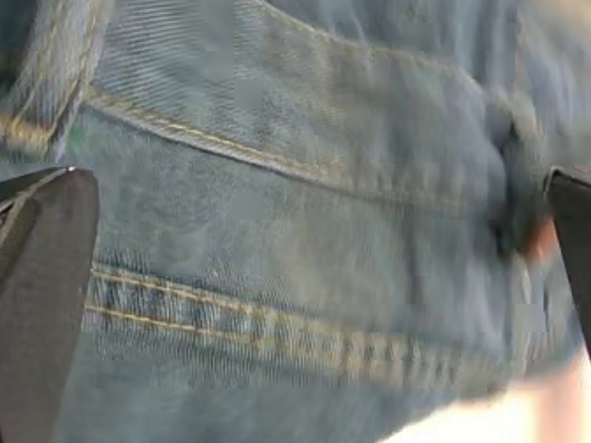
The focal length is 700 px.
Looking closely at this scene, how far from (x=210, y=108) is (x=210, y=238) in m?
0.028

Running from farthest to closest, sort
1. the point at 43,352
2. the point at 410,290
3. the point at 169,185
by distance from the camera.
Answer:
the point at 410,290, the point at 169,185, the point at 43,352

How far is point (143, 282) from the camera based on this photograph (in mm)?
133

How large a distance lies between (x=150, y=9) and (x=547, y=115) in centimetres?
17.8

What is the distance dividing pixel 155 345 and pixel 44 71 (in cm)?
6.3

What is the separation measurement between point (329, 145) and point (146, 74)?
0.190 feet

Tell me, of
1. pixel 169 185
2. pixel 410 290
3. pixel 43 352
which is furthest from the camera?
pixel 410 290

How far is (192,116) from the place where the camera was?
142 millimetres

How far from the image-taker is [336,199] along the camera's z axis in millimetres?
177

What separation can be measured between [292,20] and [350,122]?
31 mm

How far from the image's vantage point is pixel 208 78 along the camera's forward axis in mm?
146

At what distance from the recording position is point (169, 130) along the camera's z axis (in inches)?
5.41

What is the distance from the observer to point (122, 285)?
13.0 centimetres

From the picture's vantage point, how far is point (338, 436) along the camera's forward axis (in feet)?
0.566

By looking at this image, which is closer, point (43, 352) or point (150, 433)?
point (43, 352)

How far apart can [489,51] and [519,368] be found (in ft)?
0.359

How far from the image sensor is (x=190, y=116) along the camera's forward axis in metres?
0.142

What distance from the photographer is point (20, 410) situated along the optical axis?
0.068 m

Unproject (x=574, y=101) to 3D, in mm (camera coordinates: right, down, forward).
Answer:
(98, -42, 246)

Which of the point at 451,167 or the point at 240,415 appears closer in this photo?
the point at 240,415

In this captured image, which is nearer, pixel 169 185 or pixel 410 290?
pixel 169 185

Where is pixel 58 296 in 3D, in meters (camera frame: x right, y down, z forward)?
(-0.028, 0.009, 0.081)

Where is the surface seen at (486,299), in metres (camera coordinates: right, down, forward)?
(0.057, 0.023, 0.211)
